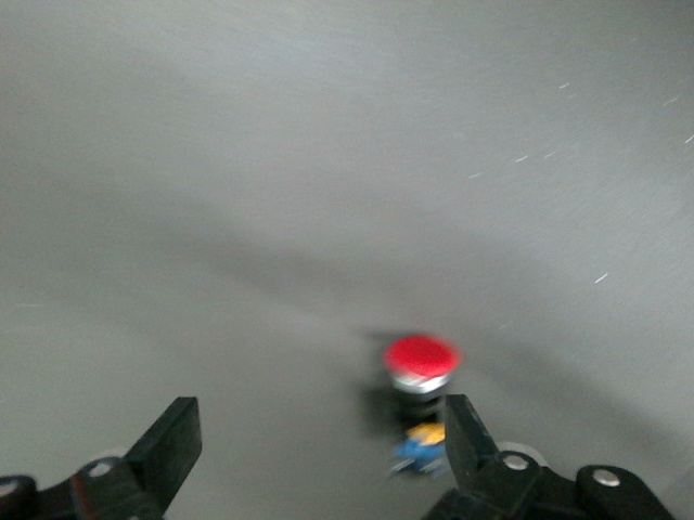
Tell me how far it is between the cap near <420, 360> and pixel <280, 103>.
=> ~16 centimeters
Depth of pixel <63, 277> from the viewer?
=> I'd estimate 26 centimeters.
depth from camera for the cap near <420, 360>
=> The cap near <420, 360> sits about 23 centimeters away.
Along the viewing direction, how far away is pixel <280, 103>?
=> Roughly 22 centimeters.
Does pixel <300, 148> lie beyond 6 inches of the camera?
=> yep
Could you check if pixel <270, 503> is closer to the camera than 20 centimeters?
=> nope
